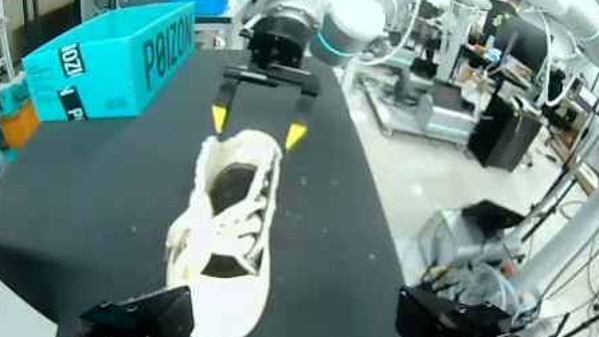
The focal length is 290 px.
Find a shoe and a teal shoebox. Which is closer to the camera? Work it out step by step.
Shoe: pixel (219, 258), depth ≈ 22.8 cm
Teal shoebox: pixel (108, 65), depth ≈ 37.2 cm
Comparison: 22.8 < 37.2
Closer: shoe
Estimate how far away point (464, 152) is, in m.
2.108
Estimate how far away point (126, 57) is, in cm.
37.3
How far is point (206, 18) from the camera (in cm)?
127.4
